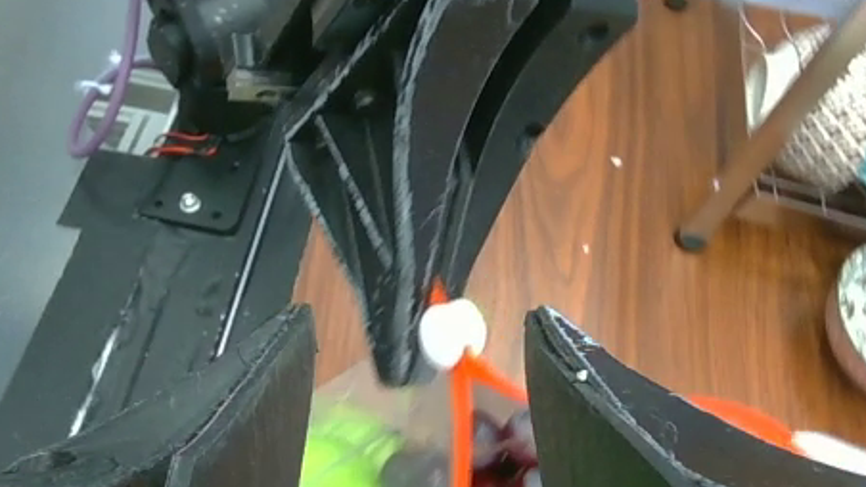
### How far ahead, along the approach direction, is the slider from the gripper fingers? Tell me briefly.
About 2.2 cm along the axis.

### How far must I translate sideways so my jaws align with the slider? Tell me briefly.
0.9 cm to the right, more or less.

